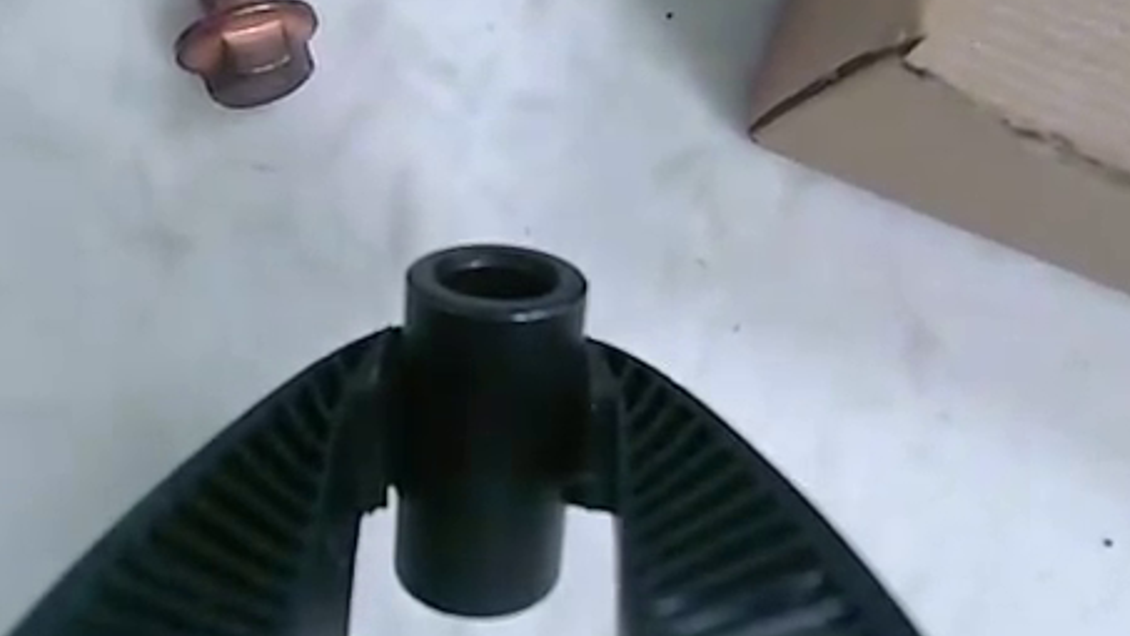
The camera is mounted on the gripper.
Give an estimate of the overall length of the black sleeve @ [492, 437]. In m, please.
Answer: Around 0.042 m
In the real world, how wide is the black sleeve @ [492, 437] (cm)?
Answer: Around 2.3 cm
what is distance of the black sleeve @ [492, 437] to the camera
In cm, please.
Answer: Around 11.9 cm
